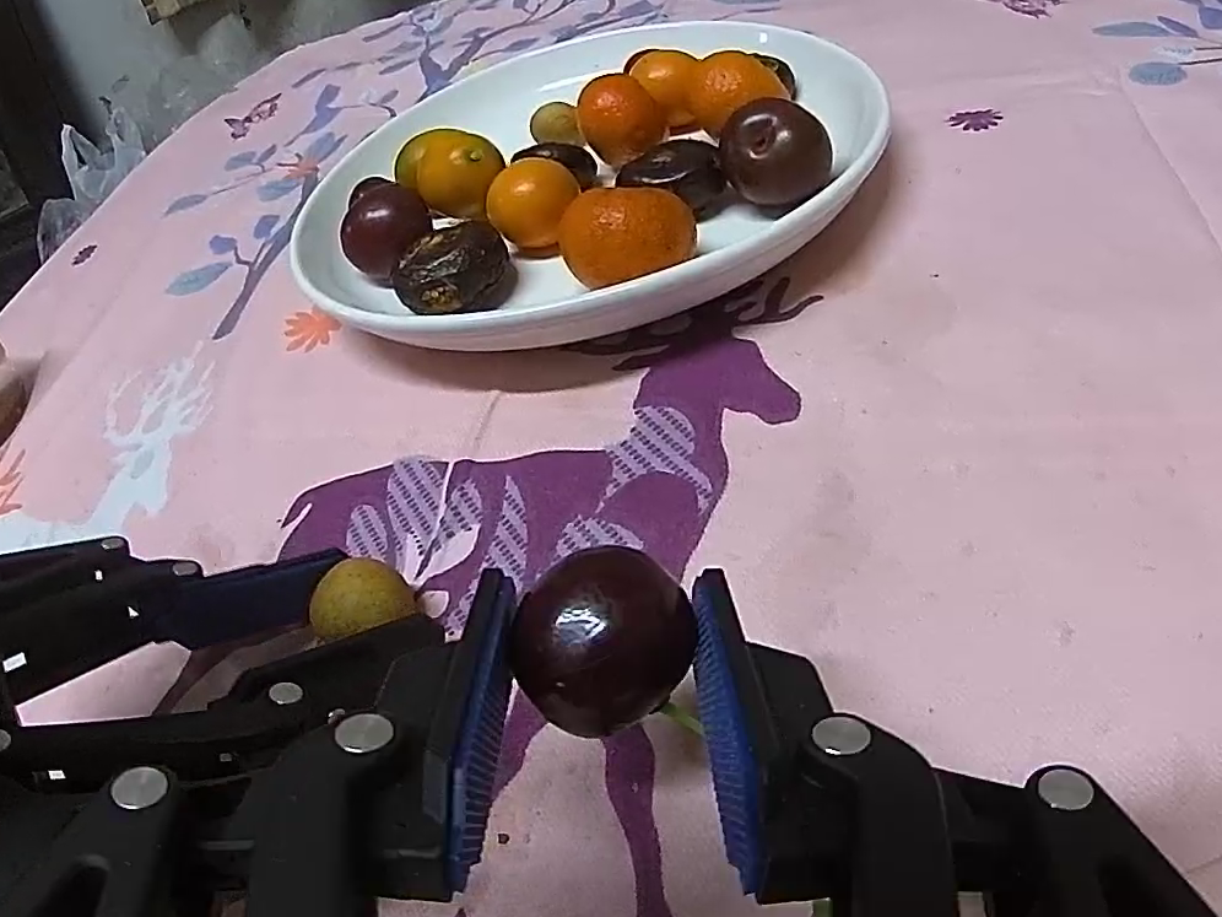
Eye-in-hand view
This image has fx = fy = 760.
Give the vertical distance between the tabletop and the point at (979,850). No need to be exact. 7 centimeters
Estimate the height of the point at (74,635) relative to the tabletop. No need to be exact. 6 centimeters
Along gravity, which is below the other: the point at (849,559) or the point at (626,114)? the point at (849,559)
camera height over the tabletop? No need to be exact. 16 centimeters
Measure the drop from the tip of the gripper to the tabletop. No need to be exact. 4 centimeters
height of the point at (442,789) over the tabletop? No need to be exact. 8 centimeters
